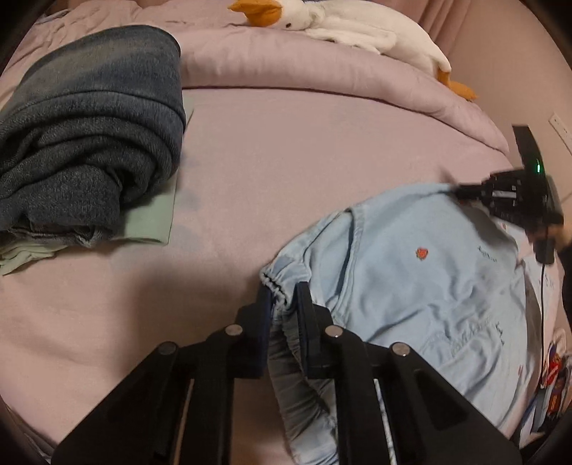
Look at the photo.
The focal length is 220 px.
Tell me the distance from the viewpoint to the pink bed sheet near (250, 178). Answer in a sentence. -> The distance between the lens and the pink bed sheet near (250, 178) is 18.3 cm.
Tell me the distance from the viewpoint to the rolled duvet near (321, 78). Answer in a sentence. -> The distance between the lens and the rolled duvet near (321, 78) is 26.3 cm.
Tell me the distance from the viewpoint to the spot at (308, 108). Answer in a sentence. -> The distance between the lens and the spot at (308, 108) is 25.6 cm.
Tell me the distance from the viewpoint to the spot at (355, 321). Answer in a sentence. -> The distance between the lens and the spot at (355, 321) is 13.3 cm.
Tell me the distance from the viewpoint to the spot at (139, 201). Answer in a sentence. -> The distance between the lens and the spot at (139, 201) is 13.6 cm.
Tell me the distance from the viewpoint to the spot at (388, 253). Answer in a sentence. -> The distance between the lens and the spot at (388, 253) is 16.4 cm.
